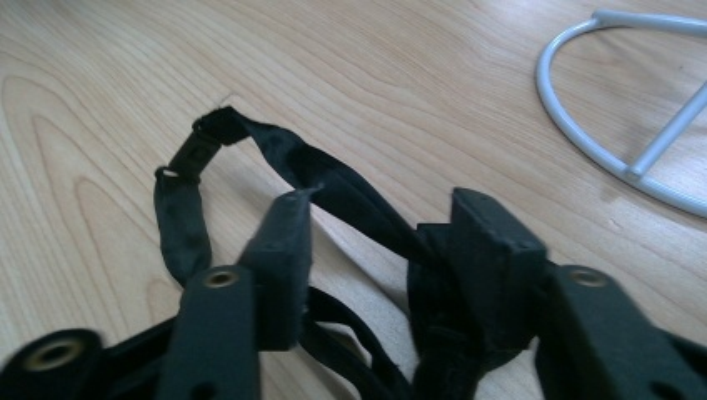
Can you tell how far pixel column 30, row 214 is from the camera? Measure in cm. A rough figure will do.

13

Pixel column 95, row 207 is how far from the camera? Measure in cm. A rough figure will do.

13

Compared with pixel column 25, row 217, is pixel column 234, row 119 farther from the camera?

No.

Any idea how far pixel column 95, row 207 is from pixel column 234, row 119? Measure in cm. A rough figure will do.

7

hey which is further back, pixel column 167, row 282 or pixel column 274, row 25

pixel column 274, row 25

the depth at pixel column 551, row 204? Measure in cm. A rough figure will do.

13

